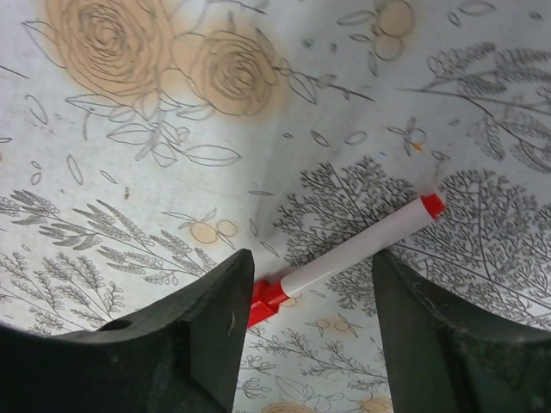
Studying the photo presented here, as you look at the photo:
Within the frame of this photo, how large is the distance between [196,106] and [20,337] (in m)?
0.102

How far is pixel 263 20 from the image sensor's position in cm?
11.1

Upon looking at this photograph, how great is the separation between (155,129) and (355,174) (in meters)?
0.074

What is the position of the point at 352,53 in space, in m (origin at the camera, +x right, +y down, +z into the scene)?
(0.023, -0.046, 0.111)

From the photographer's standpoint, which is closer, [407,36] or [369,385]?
[407,36]

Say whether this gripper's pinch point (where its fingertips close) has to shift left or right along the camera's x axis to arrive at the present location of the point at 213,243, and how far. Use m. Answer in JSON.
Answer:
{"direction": "left", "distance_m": 0.041}

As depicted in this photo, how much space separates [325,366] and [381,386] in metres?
0.033

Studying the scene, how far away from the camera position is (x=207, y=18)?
11.5cm

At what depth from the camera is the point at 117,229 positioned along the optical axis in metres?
0.168

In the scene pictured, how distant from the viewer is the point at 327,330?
177 millimetres

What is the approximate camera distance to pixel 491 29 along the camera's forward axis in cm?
9.9

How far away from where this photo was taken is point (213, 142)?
0.136m

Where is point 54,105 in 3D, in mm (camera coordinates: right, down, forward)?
(-79, -36, 142)

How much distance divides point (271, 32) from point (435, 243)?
0.096 metres

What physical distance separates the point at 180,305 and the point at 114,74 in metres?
0.085

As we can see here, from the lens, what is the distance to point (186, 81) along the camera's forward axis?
0.127 meters

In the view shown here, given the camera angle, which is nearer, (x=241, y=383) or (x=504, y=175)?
(x=504, y=175)

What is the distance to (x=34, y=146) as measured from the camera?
0.154m

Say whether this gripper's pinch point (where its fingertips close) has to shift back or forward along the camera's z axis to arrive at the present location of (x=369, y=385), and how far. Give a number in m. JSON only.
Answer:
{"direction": "forward", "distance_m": 0.045}

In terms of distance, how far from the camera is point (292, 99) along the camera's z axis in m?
0.122

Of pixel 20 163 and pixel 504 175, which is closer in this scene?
pixel 504 175

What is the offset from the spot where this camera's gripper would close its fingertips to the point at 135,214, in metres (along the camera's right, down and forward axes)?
(-0.073, -0.017, 0.013)

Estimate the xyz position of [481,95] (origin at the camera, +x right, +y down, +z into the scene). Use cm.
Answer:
(6.4, -3.4, 10.9)

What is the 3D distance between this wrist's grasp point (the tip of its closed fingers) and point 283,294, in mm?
23

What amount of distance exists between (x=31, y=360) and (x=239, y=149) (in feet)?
0.334

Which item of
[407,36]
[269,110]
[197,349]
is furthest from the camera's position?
[269,110]

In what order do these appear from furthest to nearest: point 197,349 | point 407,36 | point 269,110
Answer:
1. point 269,110
2. point 407,36
3. point 197,349
